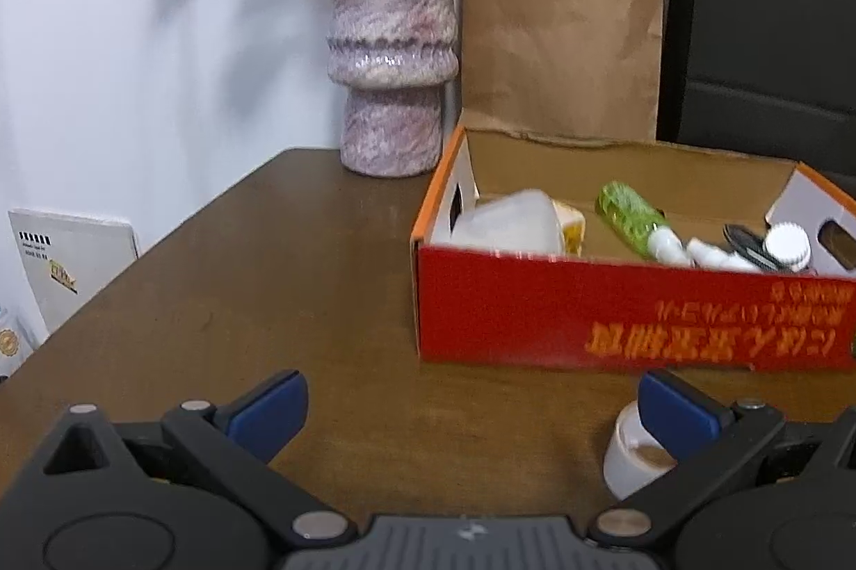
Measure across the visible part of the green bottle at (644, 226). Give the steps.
Real size ≈ 3.6 cm
Opposite edges: (627, 244), (659, 212)
Size in the image = √((659 - 627)² + (244 - 212)²) = 45 px
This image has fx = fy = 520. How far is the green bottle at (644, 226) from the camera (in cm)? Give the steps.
Depth = focal length × real size / size in the image = 520 × 3.6 / 45 = 41.6 cm
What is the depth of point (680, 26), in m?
0.45
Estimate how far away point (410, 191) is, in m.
0.49
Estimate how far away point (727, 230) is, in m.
0.35
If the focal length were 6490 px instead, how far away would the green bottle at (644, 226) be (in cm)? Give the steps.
Depth = focal length × real size / size in the image = 6490 × 3.6 / 45 = 519.2 cm
